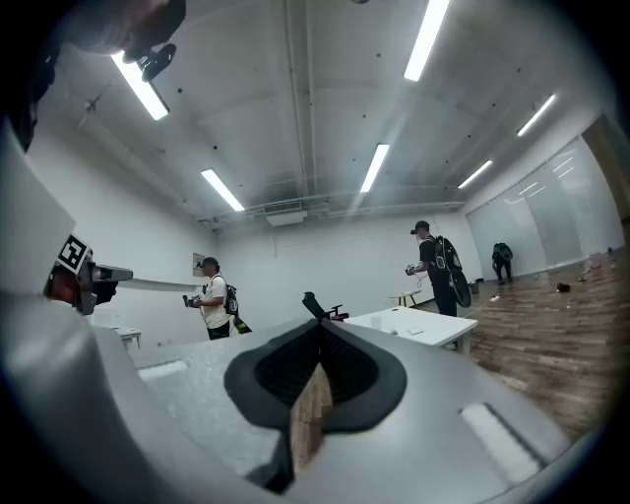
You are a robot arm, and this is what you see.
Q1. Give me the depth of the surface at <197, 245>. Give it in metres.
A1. 2.76 m

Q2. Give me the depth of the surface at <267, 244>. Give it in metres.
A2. 3.60 m

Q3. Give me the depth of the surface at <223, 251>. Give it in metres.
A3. 3.53 m

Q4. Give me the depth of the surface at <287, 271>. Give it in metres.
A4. 3.47 m

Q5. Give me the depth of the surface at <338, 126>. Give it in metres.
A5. 2.00 m

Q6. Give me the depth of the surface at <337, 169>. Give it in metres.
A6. 2.97 m

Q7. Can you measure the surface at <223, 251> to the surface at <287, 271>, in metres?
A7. 1.83 m

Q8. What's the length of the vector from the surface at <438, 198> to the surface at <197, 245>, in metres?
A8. 6.56 m

